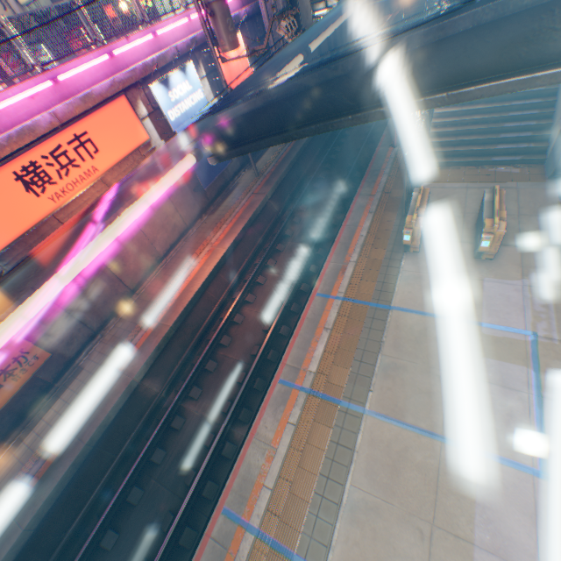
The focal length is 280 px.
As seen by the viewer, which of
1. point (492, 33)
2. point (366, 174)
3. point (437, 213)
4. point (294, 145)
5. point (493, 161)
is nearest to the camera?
point (492, 33)

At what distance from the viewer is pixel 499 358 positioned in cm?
655

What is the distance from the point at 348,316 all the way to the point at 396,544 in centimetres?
498

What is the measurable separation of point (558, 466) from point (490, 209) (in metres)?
6.26

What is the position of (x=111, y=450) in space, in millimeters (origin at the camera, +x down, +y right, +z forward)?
(5195, -5141, 8547)

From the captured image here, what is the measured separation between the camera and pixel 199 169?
12828mm

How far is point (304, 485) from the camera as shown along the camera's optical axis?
236 inches

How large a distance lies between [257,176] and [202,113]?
45.1 ft

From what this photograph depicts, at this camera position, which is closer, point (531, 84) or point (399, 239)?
point (531, 84)

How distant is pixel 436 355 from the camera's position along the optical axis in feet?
22.9

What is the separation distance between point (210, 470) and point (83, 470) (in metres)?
3.72

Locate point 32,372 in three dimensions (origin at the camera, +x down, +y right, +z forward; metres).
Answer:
(2.76, -7.40, 8.38)

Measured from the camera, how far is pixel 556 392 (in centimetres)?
586

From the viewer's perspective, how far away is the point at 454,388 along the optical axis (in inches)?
252

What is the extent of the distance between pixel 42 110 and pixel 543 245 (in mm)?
15354

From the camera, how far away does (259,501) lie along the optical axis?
6.02 m

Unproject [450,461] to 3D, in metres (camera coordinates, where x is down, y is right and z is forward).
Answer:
(3.61, 3.38, 5.59)

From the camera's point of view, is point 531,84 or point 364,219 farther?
point 364,219

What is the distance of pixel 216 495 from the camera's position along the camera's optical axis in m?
7.38

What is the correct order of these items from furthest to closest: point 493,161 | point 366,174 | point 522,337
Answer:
point 366,174
point 493,161
point 522,337

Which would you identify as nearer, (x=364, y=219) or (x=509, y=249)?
(x=509, y=249)

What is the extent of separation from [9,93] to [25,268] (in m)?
10.2

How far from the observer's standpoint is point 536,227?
8.62 metres
